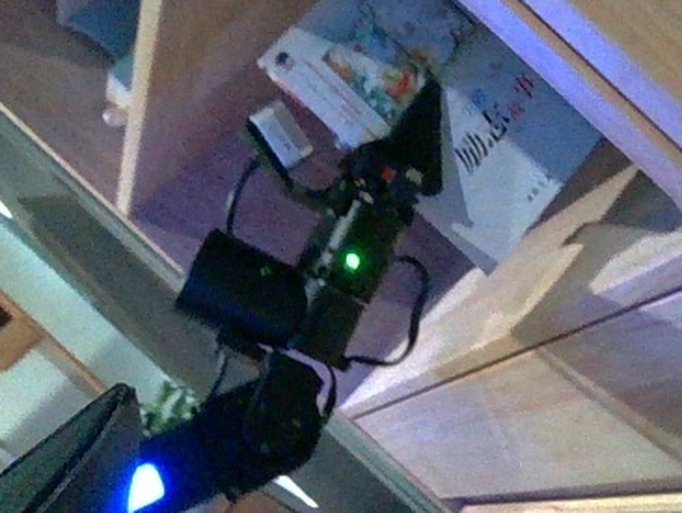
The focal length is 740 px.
depth margin the point at (77, 94) over the point at (632, 485): 28.5 centimeters
more remote of the point at (345, 301) and the point at (558, 437): the point at (558, 437)
camera-to-point at (483, 166) distance: 54.4 centimeters
Euclidean the point at (483, 166)–the point at (345, 258): 13.5 centimeters
the point at (345, 258) depth (from camera): 48.8 centimeters
